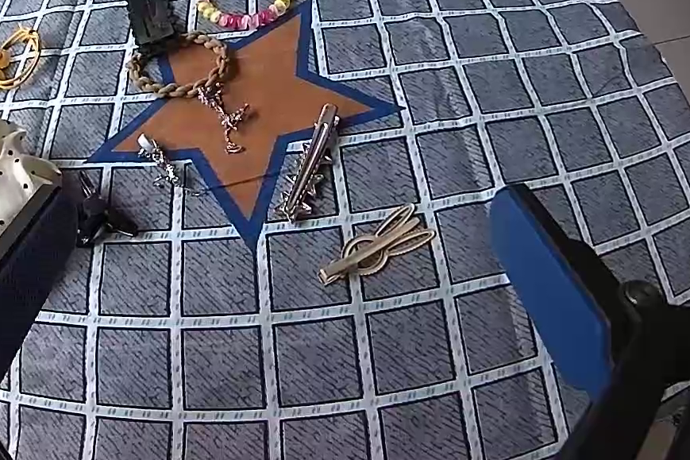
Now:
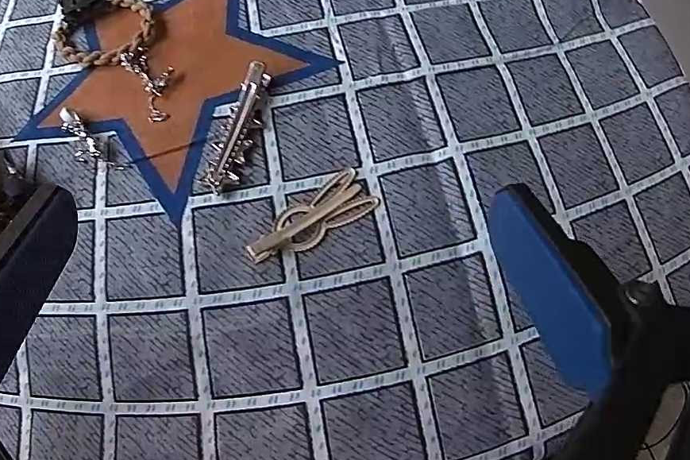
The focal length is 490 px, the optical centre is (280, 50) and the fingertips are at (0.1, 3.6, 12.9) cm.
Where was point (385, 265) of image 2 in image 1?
[439, 289]
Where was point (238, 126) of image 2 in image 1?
[311, 162]
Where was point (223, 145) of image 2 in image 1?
[297, 178]
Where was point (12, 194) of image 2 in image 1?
[91, 213]
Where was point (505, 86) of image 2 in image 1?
[545, 135]
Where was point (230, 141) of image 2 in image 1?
[303, 175]
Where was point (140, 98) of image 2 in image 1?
[216, 131]
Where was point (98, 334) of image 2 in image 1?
[171, 347]
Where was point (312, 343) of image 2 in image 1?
[373, 357]
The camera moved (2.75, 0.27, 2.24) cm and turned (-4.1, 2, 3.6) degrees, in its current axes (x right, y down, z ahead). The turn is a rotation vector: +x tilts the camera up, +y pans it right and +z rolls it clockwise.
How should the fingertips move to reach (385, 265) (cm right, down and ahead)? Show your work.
Same point in image 1: (439, 289)
Lens distortion: too large to triangulate
Depth ≈ 17.3 cm
Right of the camera ≈ 4.0 cm
Down from the camera ≈ 8.3 cm
From the fingertips = (right, down, depth) - fingertips = (4.0, 8.3, 17.3) - (0.1, 3.6, 12.9) = (3.9, 4.7, 4.4) cm
Between the fingers? no
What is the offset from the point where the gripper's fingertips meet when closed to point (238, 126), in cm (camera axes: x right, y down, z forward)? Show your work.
Same point in image 1: (311, 162)
Lens distortion: small
Without the rotation = (311, 162) rotated by (4.1, -2, -3.6) degrees = (299, 124)
Parallax in x = 299 - 238 = 61 px
Pixels from centre = 299 - 280 = 19 px
Depth = (focal length * move right - pixels from centre * move ahead) / parallax = (490 * 2.75 - 19 * 2.24) / 61 = (1347.5 - 42.56) / 61 = 1304.94 / 61 = 21.4 cm
Right of the camera = (x - centre x) * depth / focal length = (238 - 280) * 21.4 / 490 = -1.8 cm
Down from the camera = (y - centre y) * depth / focal length = (126 - 50) * 21.4 / 490 = 3.3 cm
From the fingertips = (right, down, depth) - fingertips = (-1.8, 3.3, 21.4) - (0.1, 3.6, 12.9) = (-1.9, -0.3, 8.5) cm
Between the fingers? no
